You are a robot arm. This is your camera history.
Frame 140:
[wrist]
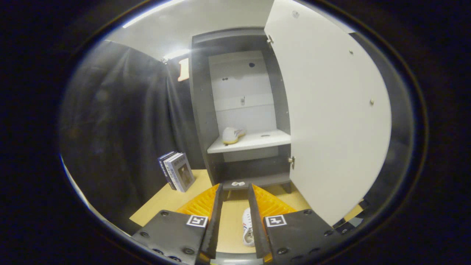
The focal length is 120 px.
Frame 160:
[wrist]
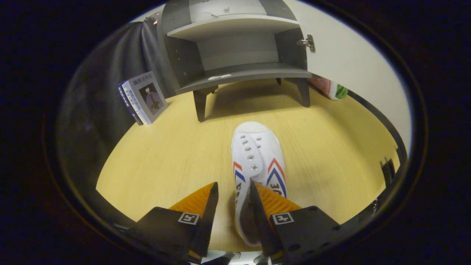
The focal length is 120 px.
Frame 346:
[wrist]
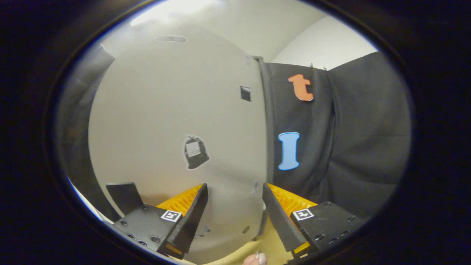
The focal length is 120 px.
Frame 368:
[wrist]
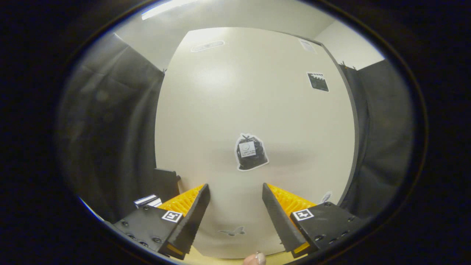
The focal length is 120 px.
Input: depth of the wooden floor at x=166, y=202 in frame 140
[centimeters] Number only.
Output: 17.6
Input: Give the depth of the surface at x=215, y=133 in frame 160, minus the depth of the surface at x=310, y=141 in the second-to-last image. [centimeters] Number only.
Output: -56.1
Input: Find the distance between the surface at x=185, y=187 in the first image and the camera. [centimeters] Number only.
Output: 21.8
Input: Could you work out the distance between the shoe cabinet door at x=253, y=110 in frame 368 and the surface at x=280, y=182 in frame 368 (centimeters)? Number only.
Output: 11.6
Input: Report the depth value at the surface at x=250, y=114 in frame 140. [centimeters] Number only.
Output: 24.4
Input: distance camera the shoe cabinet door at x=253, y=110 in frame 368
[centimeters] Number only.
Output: 15.8
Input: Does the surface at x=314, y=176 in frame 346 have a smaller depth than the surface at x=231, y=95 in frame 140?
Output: no
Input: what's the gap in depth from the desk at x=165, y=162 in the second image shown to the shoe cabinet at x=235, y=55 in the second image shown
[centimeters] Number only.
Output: 16.1
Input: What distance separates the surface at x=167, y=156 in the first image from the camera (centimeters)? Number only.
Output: 21.7
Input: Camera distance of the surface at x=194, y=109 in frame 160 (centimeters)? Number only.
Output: 44.0
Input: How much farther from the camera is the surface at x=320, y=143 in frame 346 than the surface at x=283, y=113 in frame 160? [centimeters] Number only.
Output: 51.9
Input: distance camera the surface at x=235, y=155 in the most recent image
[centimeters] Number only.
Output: 15.4
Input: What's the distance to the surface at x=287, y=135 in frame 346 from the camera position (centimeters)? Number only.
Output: 87.1
